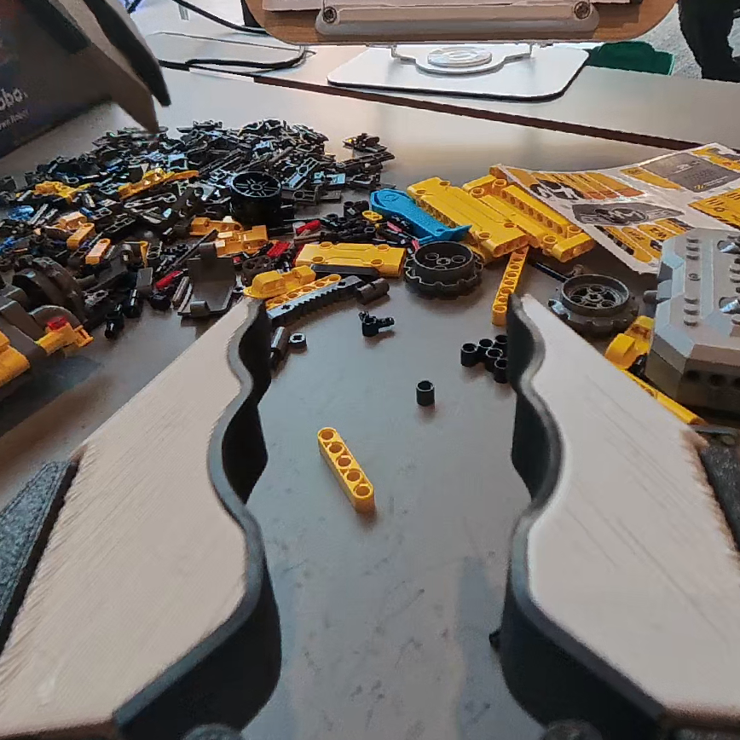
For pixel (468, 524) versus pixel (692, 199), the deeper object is pixel (692, 199).
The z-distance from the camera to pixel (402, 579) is 216 millimeters.
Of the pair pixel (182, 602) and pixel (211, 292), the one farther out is pixel (211, 292).
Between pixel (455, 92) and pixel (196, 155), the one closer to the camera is pixel (196, 155).
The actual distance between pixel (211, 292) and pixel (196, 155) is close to 183 millimeters.
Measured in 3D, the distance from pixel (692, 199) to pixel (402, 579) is 318 millimeters.
